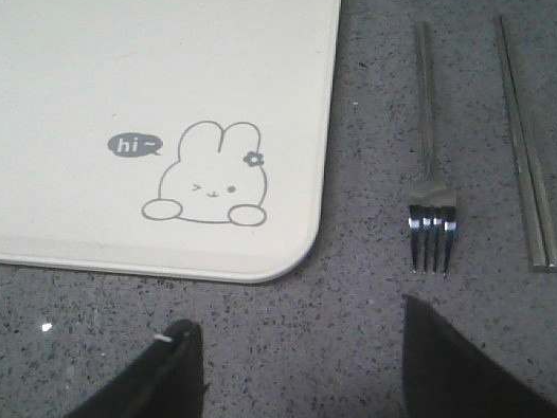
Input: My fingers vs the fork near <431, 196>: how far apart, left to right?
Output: right by 7.0 centimetres
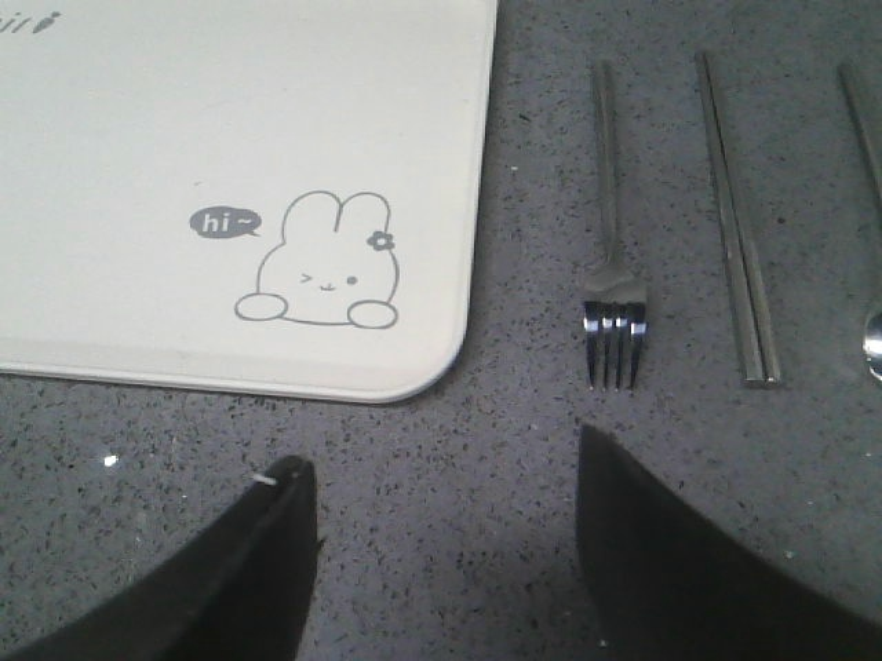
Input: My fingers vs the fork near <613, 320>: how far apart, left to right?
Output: right by 6.6 centimetres
